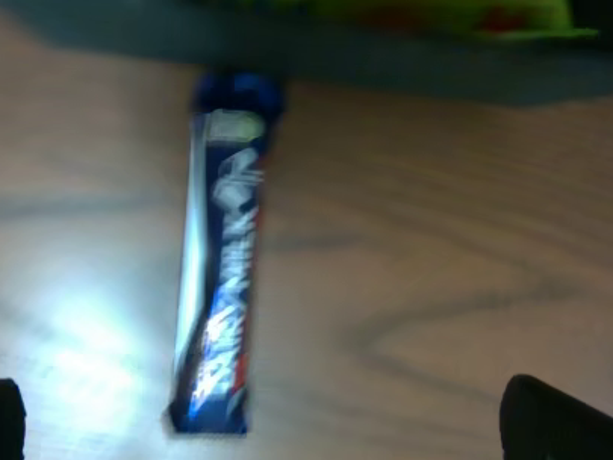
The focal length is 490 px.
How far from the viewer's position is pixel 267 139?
188mm

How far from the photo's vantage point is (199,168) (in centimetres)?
18.9

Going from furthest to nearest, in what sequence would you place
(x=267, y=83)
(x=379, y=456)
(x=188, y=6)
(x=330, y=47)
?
(x=379, y=456), (x=267, y=83), (x=330, y=47), (x=188, y=6)

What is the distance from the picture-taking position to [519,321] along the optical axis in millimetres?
239

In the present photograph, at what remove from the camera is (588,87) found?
176 mm

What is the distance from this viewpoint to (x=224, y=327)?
0.620 feet

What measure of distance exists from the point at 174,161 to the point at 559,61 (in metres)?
0.139

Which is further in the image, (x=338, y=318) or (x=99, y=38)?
(x=338, y=318)

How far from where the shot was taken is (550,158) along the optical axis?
0.761ft

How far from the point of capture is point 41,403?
0.202 m

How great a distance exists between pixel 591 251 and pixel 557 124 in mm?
61

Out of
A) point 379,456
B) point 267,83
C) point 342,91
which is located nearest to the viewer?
point 267,83

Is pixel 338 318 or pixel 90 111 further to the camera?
pixel 338 318

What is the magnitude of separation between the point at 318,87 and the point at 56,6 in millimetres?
107

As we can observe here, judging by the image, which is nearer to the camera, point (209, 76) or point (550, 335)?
point (209, 76)

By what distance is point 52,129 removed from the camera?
19.0 cm

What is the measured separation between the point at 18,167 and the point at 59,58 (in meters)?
0.047

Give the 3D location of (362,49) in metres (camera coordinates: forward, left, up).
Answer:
(0.152, -0.017, 0.055)

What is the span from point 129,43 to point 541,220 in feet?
0.629

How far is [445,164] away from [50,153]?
16.8 cm

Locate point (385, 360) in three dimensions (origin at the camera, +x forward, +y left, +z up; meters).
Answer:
(0.230, -0.035, -0.060)

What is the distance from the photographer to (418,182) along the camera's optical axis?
22.2 cm

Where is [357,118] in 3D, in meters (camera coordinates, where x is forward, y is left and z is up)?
(0.214, -0.021, 0.047)
